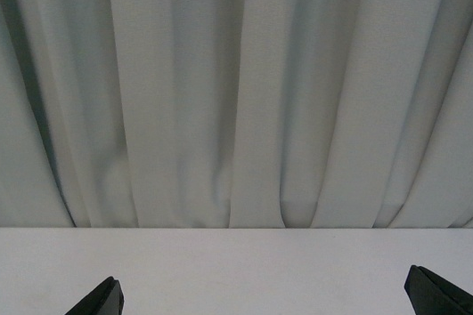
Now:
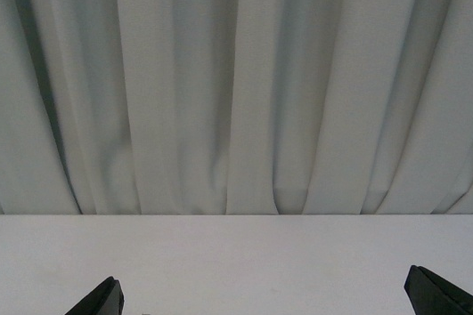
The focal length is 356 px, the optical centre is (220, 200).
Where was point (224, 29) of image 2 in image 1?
[225, 29]
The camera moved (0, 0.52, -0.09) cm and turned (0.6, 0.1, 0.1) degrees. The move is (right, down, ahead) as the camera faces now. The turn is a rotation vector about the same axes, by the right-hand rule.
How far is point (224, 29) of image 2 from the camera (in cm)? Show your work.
Same point in image 1: (225, 29)
Lens distortion: small
With the camera's turn undone = (225, 29) rotated by (-0.6, -0.1, -0.1) degrees = (224, 34)
Shift in y = 34 − 29 = 5 px, too small to triangulate
Depth by eye ≈ 40.0 cm
